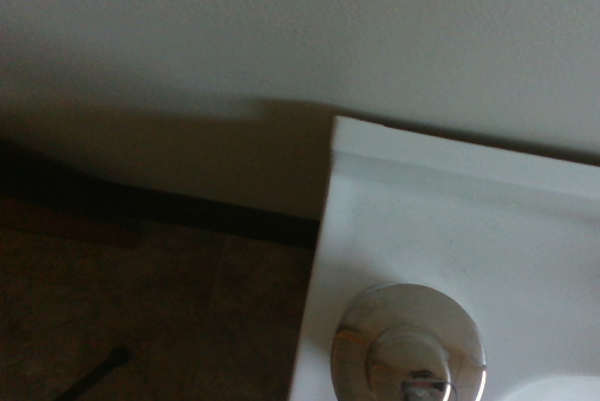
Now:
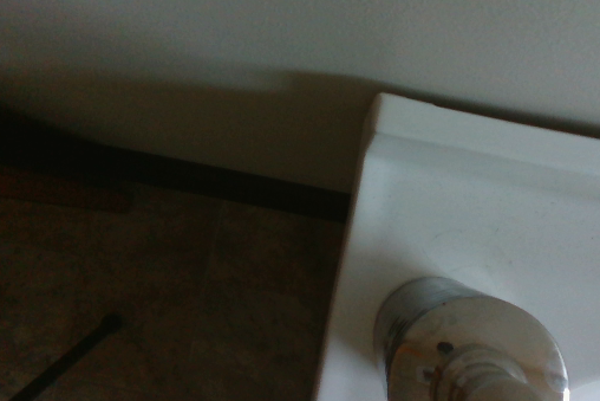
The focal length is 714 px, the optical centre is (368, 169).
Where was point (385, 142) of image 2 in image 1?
[348, 161]
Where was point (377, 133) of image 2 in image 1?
[335, 152]
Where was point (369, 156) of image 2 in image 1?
[334, 175]
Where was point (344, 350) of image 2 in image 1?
[315, 353]
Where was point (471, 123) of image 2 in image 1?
[421, 143]
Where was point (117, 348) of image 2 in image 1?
[125, 380]
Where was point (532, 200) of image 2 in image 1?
[482, 213]
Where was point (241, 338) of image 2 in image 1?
[245, 370]
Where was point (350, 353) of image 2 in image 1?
[320, 355]
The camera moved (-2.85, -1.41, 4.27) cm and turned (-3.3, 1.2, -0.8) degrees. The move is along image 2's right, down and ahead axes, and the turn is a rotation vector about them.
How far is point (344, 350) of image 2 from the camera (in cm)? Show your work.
Match in image 1: (315, 353)
Lens distortion: small
Without the rotation = (315, 353) rotated by (3.3, -1.2, 0.8) degrees = (298, 309)
Shift in x = 298 - 344 = -46 px
Pixels from centre = 298 - 368 = -70 px
Depth = (focal length * move right - pixels from centre * move ahead) / shift = (714 * (-2.85) - (-70) * 4.27) / (-46) = (-2034.9 - (-298.9)) / (-46) = -1736 / (-46) = 37.7 cm
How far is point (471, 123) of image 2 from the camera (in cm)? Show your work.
Match in image 1: (421, 143)
Lens distortion: small
Without the rotation = (421, 143) rotated by (3.3, -1.2, 0.8) degrees = (407, 102)
Shift in x = 407 - 471 = -64 px
Pixels from centre = 407 - 368 = 39 px
Depth = (focal length * move right - pixels from centre * move ahead) / shift = (714 * (-2.85) - 39 * 4.27) / (-64) = (-2034.9 - 166.53) / (-64) = -2201.43 / (-64) = 34.4 cm
